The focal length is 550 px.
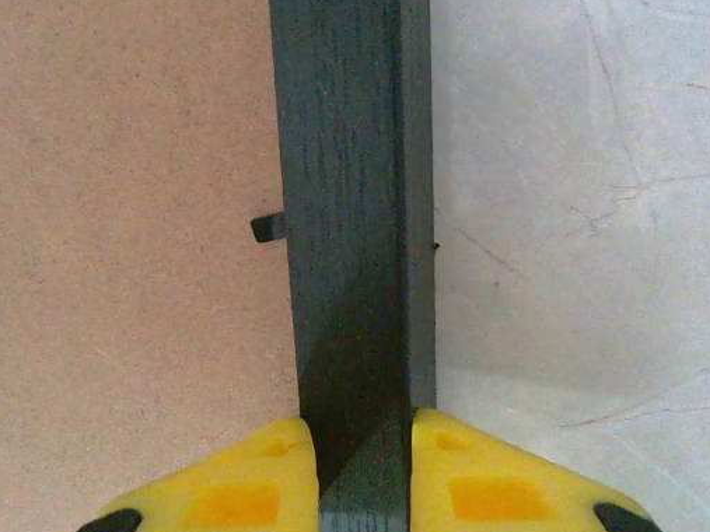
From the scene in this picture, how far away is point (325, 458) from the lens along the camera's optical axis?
0.091 m

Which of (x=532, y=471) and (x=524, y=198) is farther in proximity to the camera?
(x=524, y=198)

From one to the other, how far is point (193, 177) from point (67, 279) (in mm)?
45

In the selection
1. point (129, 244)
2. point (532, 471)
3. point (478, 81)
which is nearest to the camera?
point (532, 471)

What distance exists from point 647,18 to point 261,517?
92 mm

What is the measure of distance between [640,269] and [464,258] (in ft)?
0.097

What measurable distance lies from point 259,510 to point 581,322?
2.47 inches

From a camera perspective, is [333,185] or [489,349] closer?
[333,185]

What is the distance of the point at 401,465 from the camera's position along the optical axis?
87mm

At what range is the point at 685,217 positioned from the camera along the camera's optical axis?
0.292ft

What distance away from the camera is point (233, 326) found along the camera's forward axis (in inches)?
4.74

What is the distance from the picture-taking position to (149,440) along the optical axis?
13.7cm

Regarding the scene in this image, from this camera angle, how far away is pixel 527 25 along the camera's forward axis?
8.8 cm

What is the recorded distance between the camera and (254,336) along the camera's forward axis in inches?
4.70

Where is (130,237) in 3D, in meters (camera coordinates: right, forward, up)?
(-0.050, 0.122, 0.006)

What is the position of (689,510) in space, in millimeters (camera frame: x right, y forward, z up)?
(61, 102, -44)

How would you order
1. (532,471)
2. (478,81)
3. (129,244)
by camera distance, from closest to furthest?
(532,471) → (478,81) → (129,244)

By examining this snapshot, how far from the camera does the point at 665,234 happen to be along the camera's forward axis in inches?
3.57

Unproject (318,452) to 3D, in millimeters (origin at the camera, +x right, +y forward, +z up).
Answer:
(-6, 89, -30)

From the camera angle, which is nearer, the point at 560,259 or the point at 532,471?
the point at 532,471

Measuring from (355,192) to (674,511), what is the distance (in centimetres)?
8.4

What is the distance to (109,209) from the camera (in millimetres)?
122

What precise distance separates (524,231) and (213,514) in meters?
0.066
